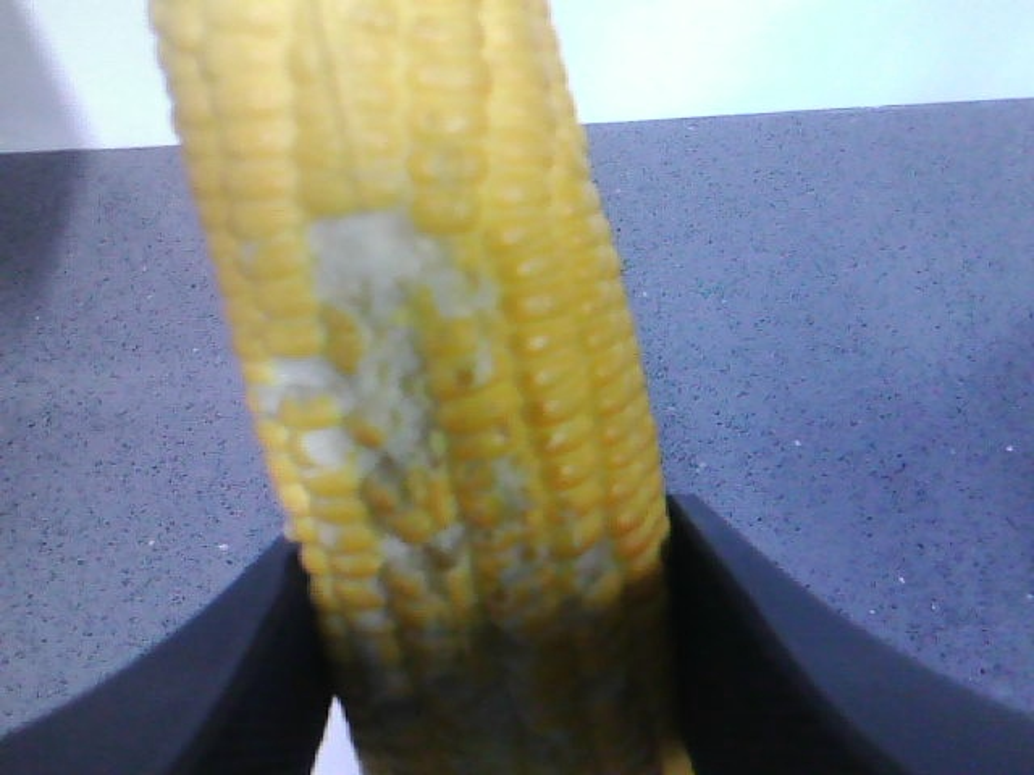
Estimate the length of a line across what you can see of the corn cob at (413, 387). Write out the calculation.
Physical size ~ 4.6 cm
Opposite edges: (258, 428), (631, 332)
Apparent size = sqrt((631 - 258)**2 + (428 - 332)**2) = 385 px
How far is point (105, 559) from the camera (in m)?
0.426
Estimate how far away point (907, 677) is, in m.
0.074
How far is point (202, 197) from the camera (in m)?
0.087
